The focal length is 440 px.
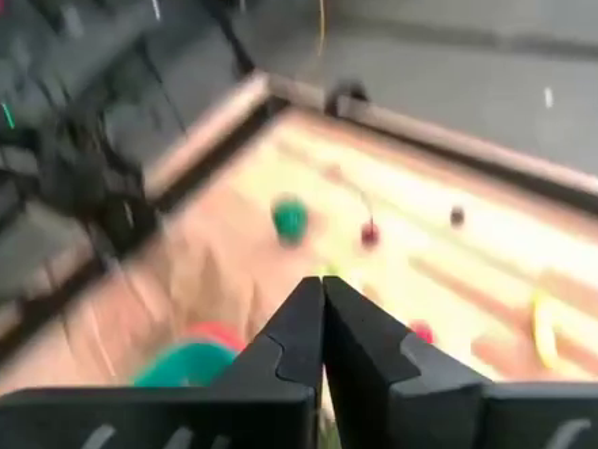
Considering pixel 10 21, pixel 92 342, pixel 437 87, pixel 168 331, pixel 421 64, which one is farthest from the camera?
pixel 421 64

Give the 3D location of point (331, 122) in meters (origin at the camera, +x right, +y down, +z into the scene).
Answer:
(0.052, -0.166, 0.720)

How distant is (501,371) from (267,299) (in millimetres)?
268

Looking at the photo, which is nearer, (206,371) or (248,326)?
(206,371)

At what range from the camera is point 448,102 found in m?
2.012

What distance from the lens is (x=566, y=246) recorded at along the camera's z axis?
1.407ft

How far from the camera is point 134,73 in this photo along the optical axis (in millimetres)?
3166

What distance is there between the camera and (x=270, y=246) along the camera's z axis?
0.601 m

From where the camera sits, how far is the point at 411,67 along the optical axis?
2301 mm

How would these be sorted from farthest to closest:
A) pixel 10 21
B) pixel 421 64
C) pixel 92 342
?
1. pixel 421 64
2. pixel 10 21
3. pixel 92 342

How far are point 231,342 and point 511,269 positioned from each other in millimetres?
290

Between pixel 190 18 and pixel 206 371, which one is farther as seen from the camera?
pixel 190 18

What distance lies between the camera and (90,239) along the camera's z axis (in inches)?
30.07

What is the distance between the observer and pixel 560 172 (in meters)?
0.480

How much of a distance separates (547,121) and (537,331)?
158.1 cm

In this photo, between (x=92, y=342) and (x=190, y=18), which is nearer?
(x=92, y=342)

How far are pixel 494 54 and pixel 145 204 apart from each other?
76.87 inches

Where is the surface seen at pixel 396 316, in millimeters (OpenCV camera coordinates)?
(100, 95, 458)

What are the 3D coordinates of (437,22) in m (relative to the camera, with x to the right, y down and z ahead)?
(0.775, -1.137, 2.477)

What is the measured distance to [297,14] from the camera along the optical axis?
338.9 cm

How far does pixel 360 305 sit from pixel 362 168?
546 mm

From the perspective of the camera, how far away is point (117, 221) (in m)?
0.714

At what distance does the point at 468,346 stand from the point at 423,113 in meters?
1.793
